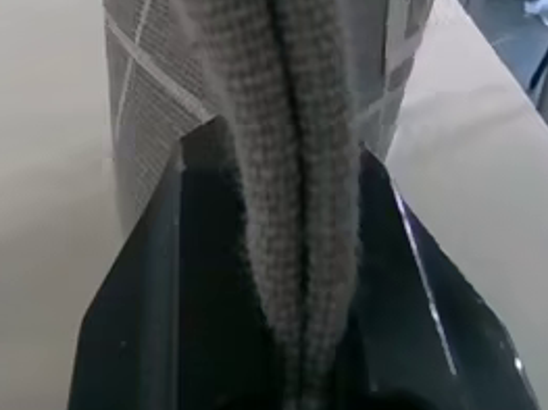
i need the depth for the point at column 540, row 190
No need to be exact.
28 cm.

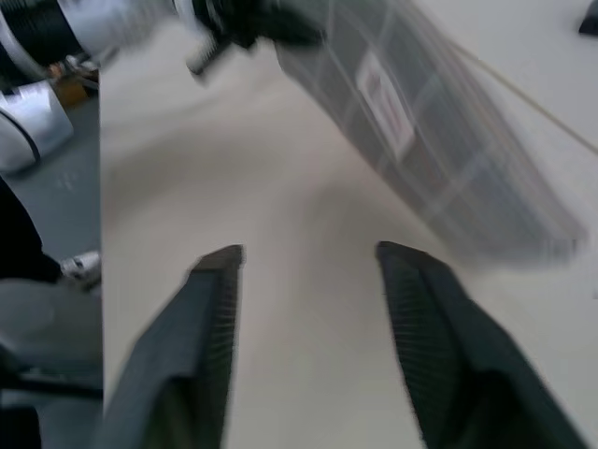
i need the depth for the point at column 210, row 298
No need to be exact.
7 cm.

